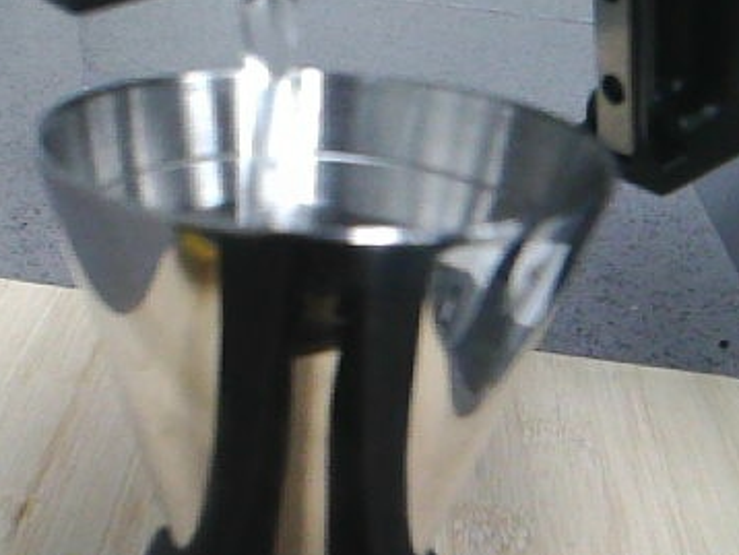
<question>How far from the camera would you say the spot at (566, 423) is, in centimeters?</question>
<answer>30.1 centimeters</answer>
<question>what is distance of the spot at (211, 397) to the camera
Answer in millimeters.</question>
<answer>74 millimeters</answer>
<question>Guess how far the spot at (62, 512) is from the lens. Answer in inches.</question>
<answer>9.5 inches</answer>
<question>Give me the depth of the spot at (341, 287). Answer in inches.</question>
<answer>2.6 inches</answer>
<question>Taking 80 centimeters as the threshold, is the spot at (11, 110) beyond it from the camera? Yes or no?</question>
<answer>no</answer>
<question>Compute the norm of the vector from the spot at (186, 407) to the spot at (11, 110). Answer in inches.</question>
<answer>17.8 inches</answer>
